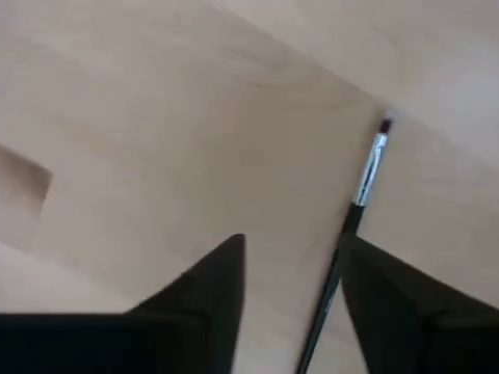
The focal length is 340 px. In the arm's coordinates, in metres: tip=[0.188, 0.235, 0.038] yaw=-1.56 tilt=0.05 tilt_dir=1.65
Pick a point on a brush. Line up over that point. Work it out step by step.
Brush: at (368, 182)
Spot straight below the gripper: (286, 195)
Gap right in the image ≈ 0.035 m
Gap up in the image ≈ 0.007 m
Image right, in the arm's axes = (cos(yaw), sin(yaw)) = (cos(-1.56), sin(-1.56)) = (0.011, -1.000)
Image up, in the arm's axes = (-sin(yaw), cos(yaw)) = (1.000, 0.011)
Move = gap right × image right + gap up × image up = 0.035 × (0.011, -1.000) + 0.007 × (1.000, 0.011) = (0.007, -0.035) m
New position = tip + move = (0.188, 0.235) + (0.007, -0.035) = (0.195, 0.200) m
Distance to move = √(0.007² + (-0.035)²) = 0.036 m
Lined up before the move (within 0.02 m)? 0.036 ≥ 0.02, so no
